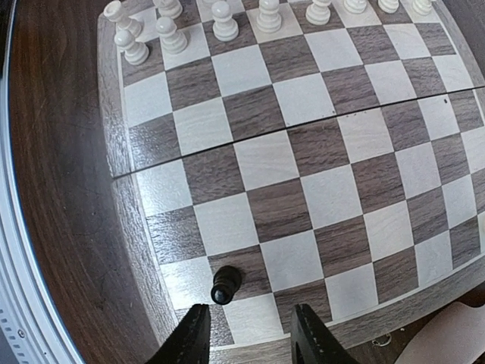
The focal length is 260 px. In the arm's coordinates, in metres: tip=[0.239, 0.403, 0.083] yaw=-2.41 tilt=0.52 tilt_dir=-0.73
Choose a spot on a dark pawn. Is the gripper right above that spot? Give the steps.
Dark pawn: at (228, 278)
Where the gripper would land: (255, 284)
Gap right in the picture ≈ -0.013 m
Gap up in the picture ≈ 0.008 m
Picture right, in the arm's axes = (cos(yaw), sin(yaw)) = (cos(-2.41), sin(-2.41)) = (-0.744, -0.668)
Picture up, in the arm's axes = (-sin(yaw), cos(yaw)) = (0.668, -0.744)
Move = gap right * picture right + gap up * picture up = -0.013 * (-0.744, -0.668) + 0.008 * (0.668, -0.744) = (0.015, 0.003) m
Target = tip + move = (0.239, 0.403) + (0.015, 0.003) = (0.254, 0.406) m
Distance to move = sqrt(0.015^2 + 0.003^2) = 0.015 m
Lined up (within 0.02 m)? 0.015 < 0.02, so yes
